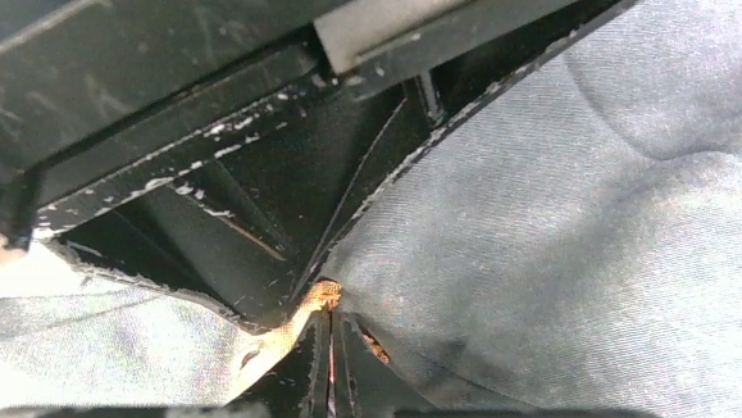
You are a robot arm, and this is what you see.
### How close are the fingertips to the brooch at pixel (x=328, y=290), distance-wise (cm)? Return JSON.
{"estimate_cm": 1.0}

